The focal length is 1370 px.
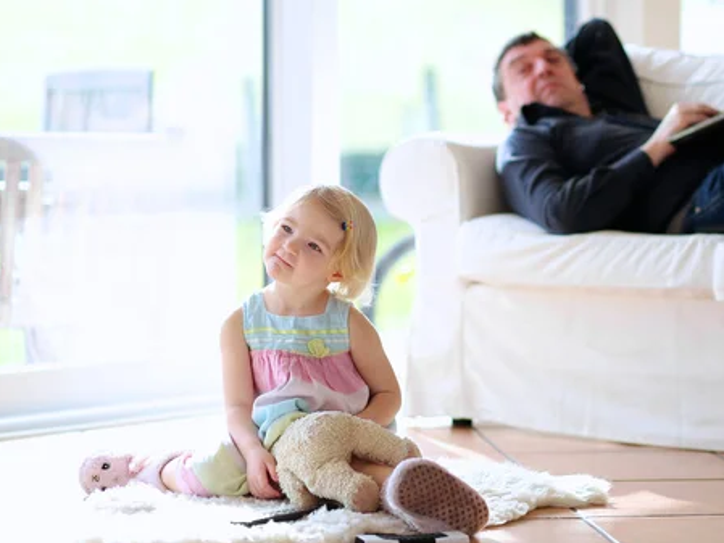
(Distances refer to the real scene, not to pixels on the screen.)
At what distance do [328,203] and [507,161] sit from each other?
0.90 m

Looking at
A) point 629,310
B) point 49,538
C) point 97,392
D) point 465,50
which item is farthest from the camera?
point 465,50

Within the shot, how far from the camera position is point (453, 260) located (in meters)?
3.02

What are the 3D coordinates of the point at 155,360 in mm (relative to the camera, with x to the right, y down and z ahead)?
(-523, 225, 3469)

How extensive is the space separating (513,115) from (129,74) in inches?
37.9

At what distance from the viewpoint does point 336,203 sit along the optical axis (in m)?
2.22

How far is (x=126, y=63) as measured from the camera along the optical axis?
342cm

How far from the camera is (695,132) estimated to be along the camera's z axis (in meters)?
2.90

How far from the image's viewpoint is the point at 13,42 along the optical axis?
319 cm

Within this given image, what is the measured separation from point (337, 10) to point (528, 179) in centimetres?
102

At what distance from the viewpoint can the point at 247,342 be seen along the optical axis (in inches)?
89.4

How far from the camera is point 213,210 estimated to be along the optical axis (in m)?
3.63

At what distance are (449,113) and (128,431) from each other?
1961 millimetres

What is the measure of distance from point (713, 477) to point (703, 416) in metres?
0.27

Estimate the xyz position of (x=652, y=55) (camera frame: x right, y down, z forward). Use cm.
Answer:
(75, -56, 354)

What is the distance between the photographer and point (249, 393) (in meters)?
2.25

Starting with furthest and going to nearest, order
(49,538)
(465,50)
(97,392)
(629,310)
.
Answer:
(465,50) > (97,392) > (629,310) > (49,538)

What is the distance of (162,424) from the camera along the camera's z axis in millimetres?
3158

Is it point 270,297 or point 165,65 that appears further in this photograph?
point 165,65

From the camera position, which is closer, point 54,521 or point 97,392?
point 54,521

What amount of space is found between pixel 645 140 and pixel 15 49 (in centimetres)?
148

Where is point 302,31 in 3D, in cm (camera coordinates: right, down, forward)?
(-16, -65, 370)

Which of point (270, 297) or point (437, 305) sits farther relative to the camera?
point (437, 305)
